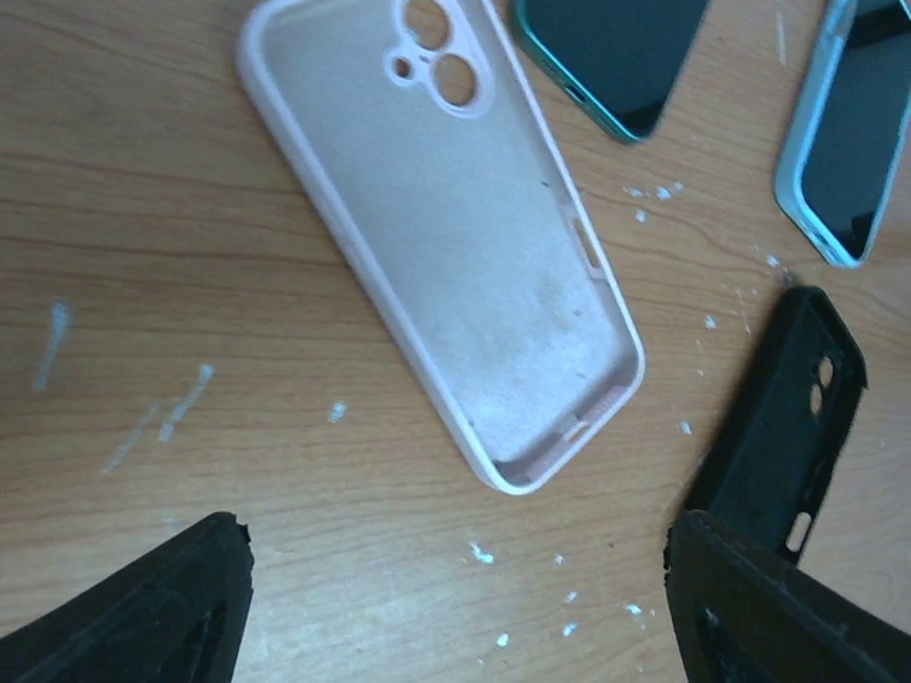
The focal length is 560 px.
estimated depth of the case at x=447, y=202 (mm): 164
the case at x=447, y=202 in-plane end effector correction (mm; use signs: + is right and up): -3, 40
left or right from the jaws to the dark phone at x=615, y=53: right
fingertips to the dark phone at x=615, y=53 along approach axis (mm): 147
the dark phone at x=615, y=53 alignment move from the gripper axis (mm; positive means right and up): 54, 83
